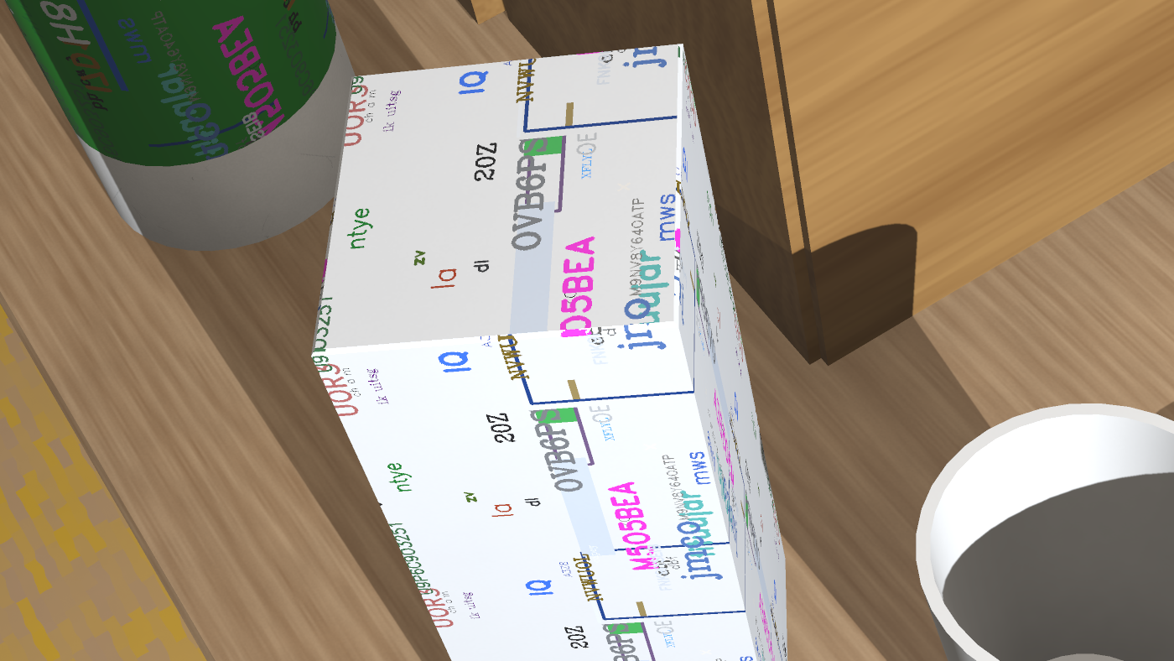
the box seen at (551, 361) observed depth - 39cm
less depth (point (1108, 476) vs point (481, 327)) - point (481, 327)
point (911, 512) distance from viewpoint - 57cm
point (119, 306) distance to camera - 67cm
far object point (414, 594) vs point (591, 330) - point (414, 594)
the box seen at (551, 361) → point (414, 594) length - 21cm
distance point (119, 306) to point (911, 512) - 26cm
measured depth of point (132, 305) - 67cm
